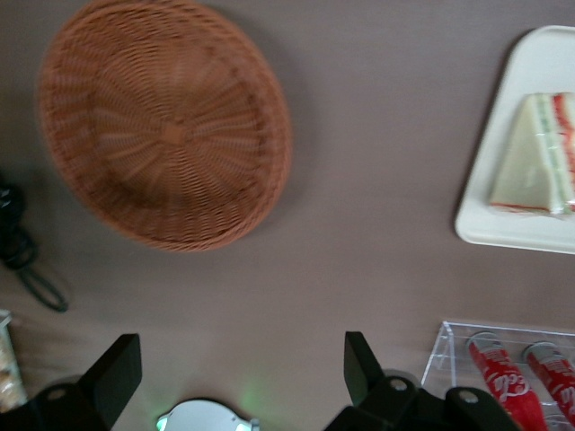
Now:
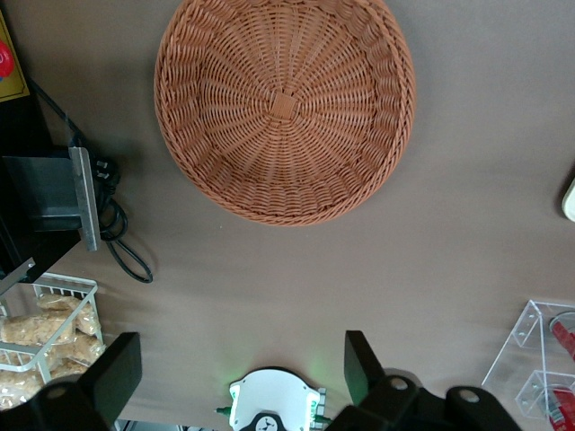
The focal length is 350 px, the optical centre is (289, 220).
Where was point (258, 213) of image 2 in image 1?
[155, 239]
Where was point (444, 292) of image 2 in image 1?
[359, 315]
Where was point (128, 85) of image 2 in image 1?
[23, 114]
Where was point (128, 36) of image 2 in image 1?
[19, 67]
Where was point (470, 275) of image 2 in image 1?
[382, 297]
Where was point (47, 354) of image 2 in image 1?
out of view
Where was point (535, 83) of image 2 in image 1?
[410, 111]
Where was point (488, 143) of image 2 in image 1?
[377, 167]
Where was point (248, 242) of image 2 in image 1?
[160, 269]
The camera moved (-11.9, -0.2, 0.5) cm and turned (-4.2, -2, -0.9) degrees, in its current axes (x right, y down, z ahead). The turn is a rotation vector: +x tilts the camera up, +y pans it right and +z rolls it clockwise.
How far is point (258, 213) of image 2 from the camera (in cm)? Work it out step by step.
In image 1: (155, 239)
Lens distortion: small
With the camera's turn undone = (155, 239) rotated by (4.2, 2, 0.9) degrees = (169, 211)
Shift in x = 169 - 258 = -89 px
Pixels from centre = 169 - 289 = -120 px
Depth = (focal length × move right - pixels from centre × move ahead) / shift = (350 × (-11.9) - (-120) × 0.5) / (-89) = (-4165 - (-60)) / (-89) = -4105 / (-89) = 46.1 cm
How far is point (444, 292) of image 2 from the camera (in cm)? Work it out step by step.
In image 1: (359, 315)
Lens distortion: small
With the camera's turn undone = (359, 315) rotated by (4.2, 2, 0.9) degrees = (369, 290)
Shift in x = 369 - 444 = -75 px
Pixels from centre = 369 - 289 = 80 px
Depth = (focal length × move right - pixels from centre × move ahead) / shift = (350 × (-11.9) - 80 × 0.5) / (-75) = (-4165 - 40) / (-75) = -4205 / (-75) = 56.1 cm
